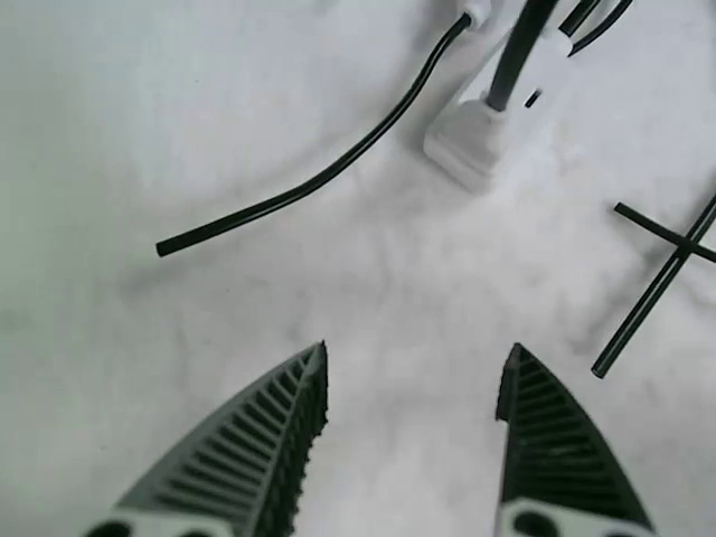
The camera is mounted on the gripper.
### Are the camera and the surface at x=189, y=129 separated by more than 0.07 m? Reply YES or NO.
YES

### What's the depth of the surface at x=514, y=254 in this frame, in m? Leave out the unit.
0.176

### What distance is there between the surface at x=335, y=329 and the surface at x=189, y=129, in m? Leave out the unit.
0.088

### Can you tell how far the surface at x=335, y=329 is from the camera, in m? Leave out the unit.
0.170

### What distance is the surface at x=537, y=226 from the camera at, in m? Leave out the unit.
0.177

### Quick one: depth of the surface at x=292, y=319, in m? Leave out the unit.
0.171

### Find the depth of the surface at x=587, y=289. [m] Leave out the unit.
0.175

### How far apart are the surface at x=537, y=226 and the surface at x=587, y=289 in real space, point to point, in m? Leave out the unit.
0.027

